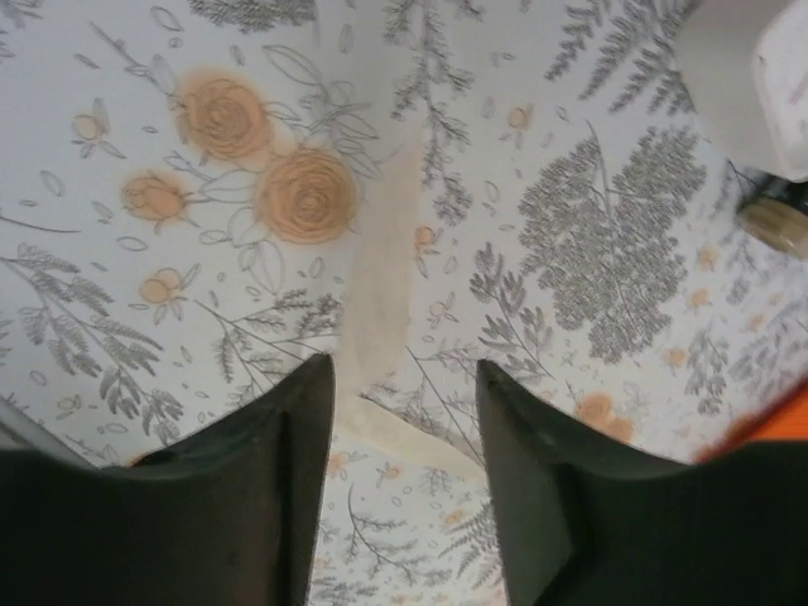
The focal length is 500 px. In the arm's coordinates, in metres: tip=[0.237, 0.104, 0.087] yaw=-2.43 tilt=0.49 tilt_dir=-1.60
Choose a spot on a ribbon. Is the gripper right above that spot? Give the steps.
Ribbon: at (380, 265)
Going straight down, the gripper lands at: (342, 260)
Offset right in the image ≈ 0.017 m
Offset up in the image ≈ -0.006 m
Image right, in the arm's axes = (cos(yaw), sin(yaw)) = (cos(-2.43), sin(-2.43)) = (-0.757, -0.653)
Image up, in the arm's axes = (-sin(yaw), cos(yaw)) = (0.653, -0.757)
Move = offset right × image right + offset up × image up = 0.017 × (-0.757, -0.653) + (-0.006) × (0.653, -0.757) = (-0.017, -0.007) m
Target = tip + move = (0.237, 0.104) + (-0.017, -0.007) = (0.220, 0.097) m
Length of the move = √((-0.017)² + (-0.007)²) = 0.018 m
Lined up (within 0.02 m)? 0.018 < 0.02, so yes
